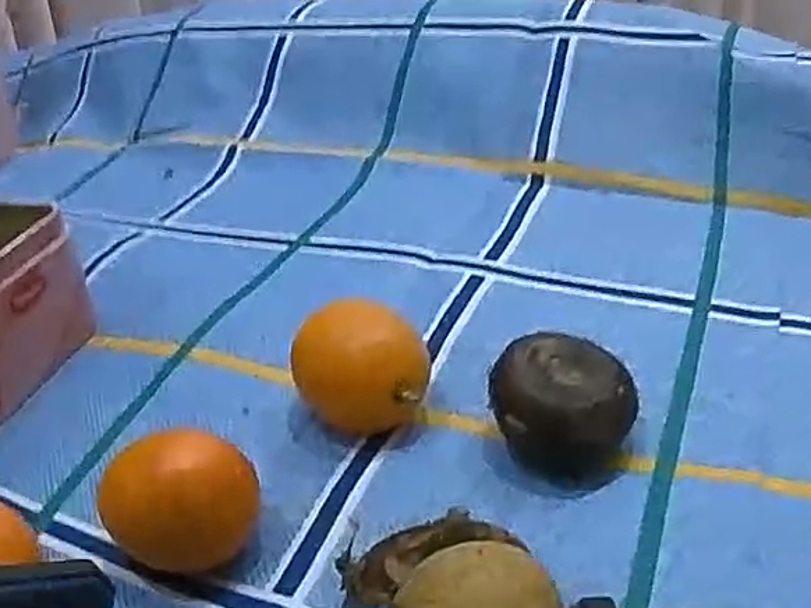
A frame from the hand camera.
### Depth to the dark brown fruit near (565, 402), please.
21.1 cm.

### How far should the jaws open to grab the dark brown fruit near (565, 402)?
3.8 cm.

